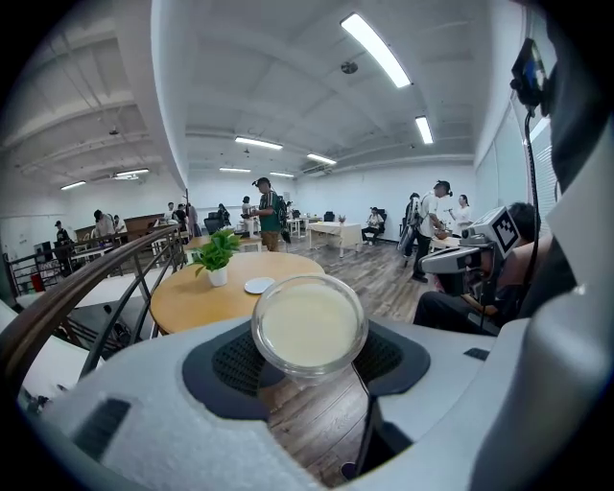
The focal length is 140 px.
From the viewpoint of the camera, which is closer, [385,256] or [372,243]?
[385,256]

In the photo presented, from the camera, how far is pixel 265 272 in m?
0.834

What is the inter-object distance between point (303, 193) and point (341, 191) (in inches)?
85.77

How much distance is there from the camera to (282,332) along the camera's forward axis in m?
0.062

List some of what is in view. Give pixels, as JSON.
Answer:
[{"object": "glass cup", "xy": [309, 327]}]

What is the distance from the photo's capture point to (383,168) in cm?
455.4

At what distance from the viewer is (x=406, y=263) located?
275.7 cm

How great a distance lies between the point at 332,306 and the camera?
0.225ft

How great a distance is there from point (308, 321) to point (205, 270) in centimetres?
102.7

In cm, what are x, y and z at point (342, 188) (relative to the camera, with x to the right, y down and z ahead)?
(155.7, -238.1, 592.2)

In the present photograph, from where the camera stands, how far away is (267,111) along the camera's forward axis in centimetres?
278.4

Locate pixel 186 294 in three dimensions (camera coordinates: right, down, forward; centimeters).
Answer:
(-56.2, 24.1, 54.3)

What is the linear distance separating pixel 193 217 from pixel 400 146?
5.999 meters

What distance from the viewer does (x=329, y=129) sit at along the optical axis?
12.475 ft

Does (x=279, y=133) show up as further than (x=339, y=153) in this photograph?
No

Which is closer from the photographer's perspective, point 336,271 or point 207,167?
point 336,271

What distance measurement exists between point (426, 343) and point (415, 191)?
5440 millimetres

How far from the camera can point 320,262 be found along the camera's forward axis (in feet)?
10.551
